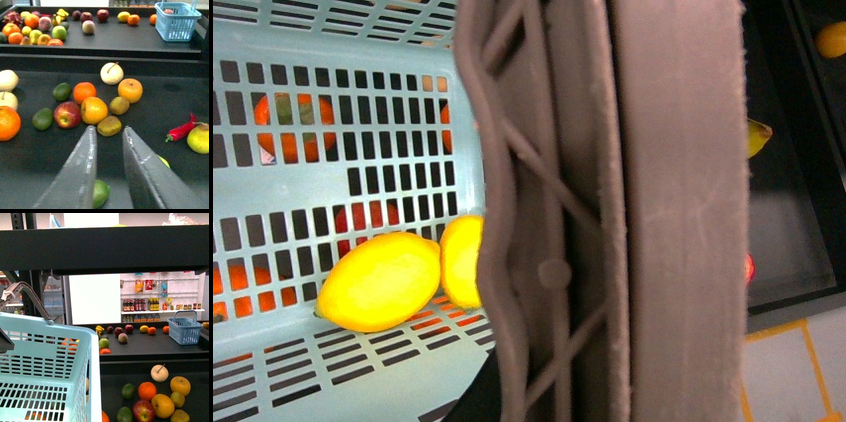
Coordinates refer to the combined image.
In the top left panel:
1. What's the forward offset of the lime @ column 100, row 193 from the fingertips along the tool axis?
a: 0.220 m
b: 0.480 m
a: 0.220 m
2. According to the camera on the gripper, do we move up or down to point at the lime @ column 100, row 193?
a: down
b: up
a: down
